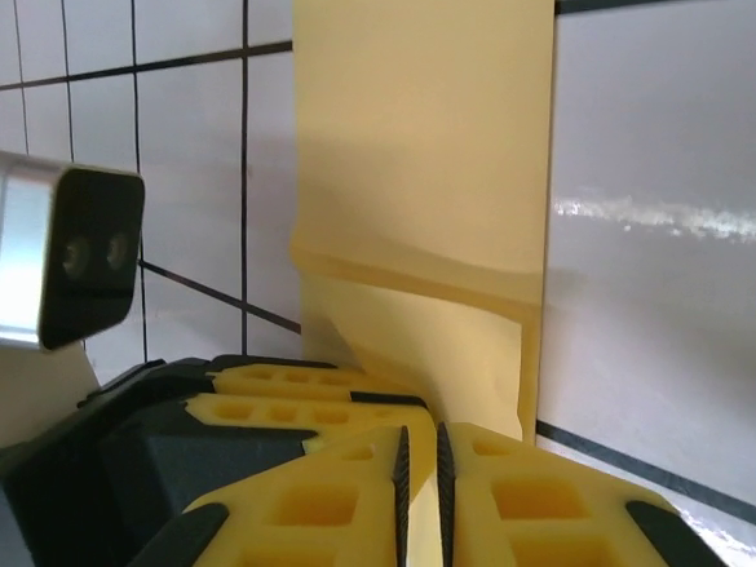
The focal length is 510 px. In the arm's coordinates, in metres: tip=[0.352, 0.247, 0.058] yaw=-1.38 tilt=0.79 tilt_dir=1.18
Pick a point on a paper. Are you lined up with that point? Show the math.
Paper: pixel (427, 115)
Going straight down, the gripper lands at: (540, 389)
Gap right in the image ≈ -0.031 m
Gap up in the image ≈ 0.072 m
Image right, in the arm's axes = (cos(yaw), sin(yaw)) = (cos(-1.38), sin(-1.38)) = (0.190, -0.982)
Image up, in the arm's axes = (-sin(yaw), cos(yaw)) = (0.982, 0.190)
Move = gap right · image right + gap up · image up = -0.031 · (0.190, -0.982) + 0.072 · (0.982, 0.190) = (0.065, 0.044) m
New position = tip + move = (0.352, 0.247) + (0.065, 0.044) = (0.417, 0.291) m
Distance to move = √(0.065² + 0.044²) = 0.078 m
Lined up (within 0.02 m)? 0.078 ≥ 0.02, so no
